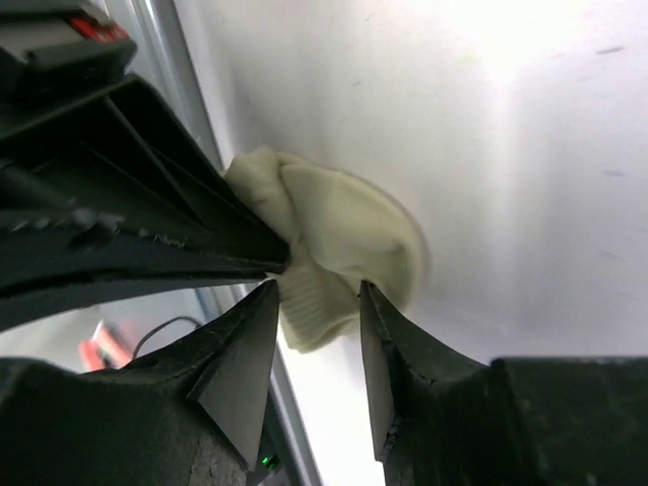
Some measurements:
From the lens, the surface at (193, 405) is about 6.3 centimetres away.
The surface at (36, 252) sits 7.6 centimetres from the camera.
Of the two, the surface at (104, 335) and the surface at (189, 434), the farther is the surface at (104, 335).
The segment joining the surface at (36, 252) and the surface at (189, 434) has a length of 4.7 centimetres.
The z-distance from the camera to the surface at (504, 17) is 8.4 centimetres.
